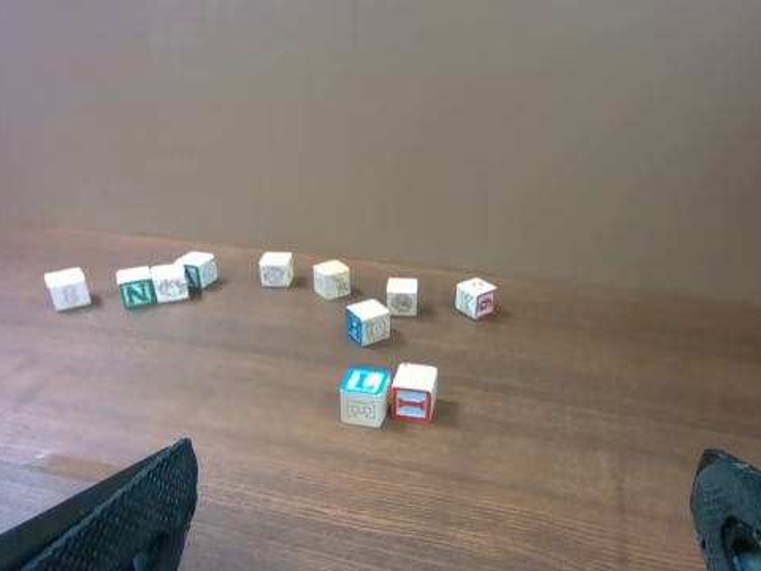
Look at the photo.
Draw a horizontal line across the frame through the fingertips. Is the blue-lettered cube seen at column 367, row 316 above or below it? Above.
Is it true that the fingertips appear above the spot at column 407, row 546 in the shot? Yes.
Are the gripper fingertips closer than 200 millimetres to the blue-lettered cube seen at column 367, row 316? No.
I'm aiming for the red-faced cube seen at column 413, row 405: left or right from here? Left.
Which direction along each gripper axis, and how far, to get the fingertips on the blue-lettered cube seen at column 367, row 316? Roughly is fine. 0.07 metres to the left, 0.15 metres down, 0.34 metres forward.
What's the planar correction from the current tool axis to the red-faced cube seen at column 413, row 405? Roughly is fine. 0.03 metres to the left, 0.17 metres down.
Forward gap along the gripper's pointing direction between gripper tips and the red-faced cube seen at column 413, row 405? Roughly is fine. 0.24 metres.
